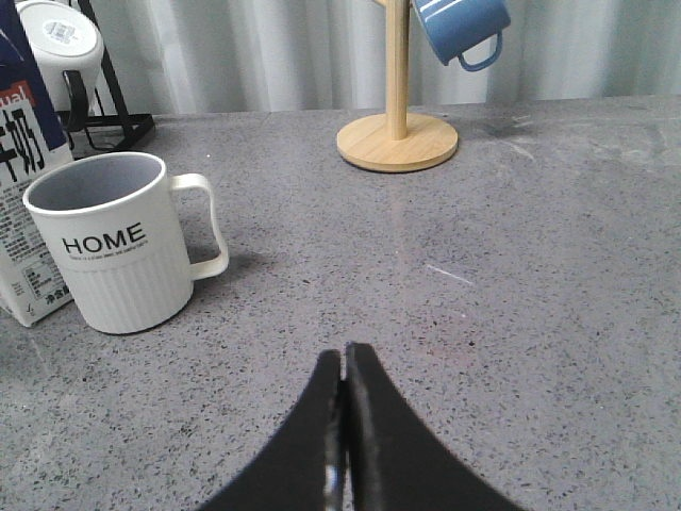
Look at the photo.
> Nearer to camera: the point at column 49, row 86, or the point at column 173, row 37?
the point at column 49, row 86
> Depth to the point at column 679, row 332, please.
0.311 meters
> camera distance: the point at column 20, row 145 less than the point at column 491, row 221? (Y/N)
Y
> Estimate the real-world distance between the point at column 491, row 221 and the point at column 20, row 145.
0.341 meters
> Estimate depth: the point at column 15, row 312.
0.354 meters
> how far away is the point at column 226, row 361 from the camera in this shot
0.321 meters
